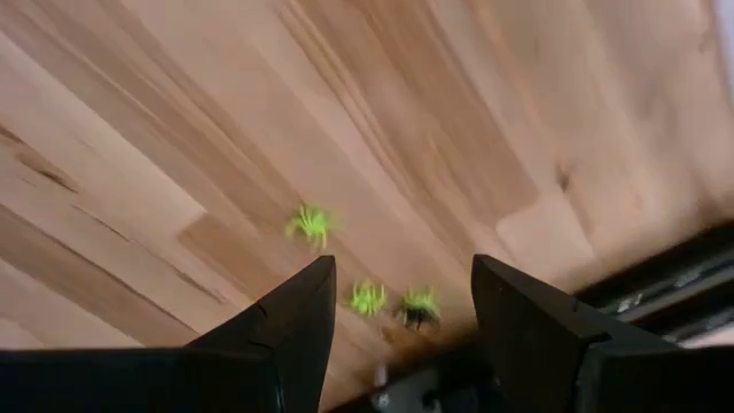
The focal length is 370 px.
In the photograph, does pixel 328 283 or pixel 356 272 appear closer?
pixel 328 283

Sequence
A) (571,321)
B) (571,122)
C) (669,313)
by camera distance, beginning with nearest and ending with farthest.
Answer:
(571,321) → (571,122) → (669,313)

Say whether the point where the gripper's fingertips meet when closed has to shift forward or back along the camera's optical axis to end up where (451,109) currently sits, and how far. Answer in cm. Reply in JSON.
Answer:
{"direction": "forward", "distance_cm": 8.4}

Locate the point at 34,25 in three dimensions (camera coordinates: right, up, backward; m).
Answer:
(-0.154, 0.082, -0.167)

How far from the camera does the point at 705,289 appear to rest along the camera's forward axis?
0.25m

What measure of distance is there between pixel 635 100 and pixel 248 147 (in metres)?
0.21

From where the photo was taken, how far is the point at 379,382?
0.31 metres

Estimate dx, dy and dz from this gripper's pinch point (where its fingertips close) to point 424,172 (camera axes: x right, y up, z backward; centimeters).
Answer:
(1.8, 3.8, -10.2)

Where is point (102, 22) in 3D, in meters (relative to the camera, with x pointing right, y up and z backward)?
(-0.123, 0.083, -0.167)

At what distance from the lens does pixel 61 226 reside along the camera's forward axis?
0.22 m

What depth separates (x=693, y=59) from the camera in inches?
7.22

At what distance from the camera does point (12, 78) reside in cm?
17.8

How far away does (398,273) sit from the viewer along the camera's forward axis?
0.820 feet

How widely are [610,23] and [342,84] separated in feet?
0.43

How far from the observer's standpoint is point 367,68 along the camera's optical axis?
181 mm

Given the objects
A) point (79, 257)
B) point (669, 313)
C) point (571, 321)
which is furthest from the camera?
point (669, 313)

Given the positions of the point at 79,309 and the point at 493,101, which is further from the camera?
the point at 79,309

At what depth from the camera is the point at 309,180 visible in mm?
212

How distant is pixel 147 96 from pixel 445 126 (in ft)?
0.50

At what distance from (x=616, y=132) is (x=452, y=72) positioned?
99mm

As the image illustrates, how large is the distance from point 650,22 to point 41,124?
0.31 meters

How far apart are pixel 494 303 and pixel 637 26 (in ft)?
0.55

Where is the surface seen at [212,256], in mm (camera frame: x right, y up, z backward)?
(-104, -32, -238)

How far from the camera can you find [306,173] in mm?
210

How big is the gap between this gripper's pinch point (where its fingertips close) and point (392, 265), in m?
0.14

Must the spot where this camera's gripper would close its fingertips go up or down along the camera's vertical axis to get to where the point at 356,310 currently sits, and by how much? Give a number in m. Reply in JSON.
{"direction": "down", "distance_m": 0.055}

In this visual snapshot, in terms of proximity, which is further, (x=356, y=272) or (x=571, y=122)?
(x=356, y=272)
